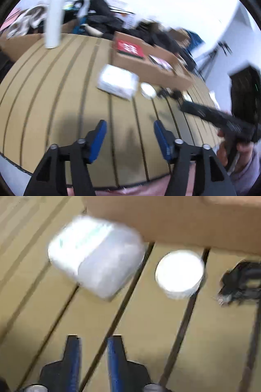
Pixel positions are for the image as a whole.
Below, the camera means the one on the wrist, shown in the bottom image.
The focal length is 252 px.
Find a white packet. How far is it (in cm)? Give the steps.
Location: (94, 254)
Edges: (74, 281), (117, 223)
Span in pixels = √((117 - 74)² + (281 - 223)²) = 72 px
Physical span ≈ 6.6 cm
Depth = focal length × physical span / span in pixels = 252 × 6.6 / 72 = 23.1 cm
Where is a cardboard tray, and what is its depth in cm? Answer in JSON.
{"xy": [242, 217], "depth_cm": 17.3}
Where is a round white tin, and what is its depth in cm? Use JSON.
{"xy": [179, 272], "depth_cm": 20.3}
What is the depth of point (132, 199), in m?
0.22
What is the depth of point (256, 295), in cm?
17.1
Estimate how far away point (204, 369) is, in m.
0.16
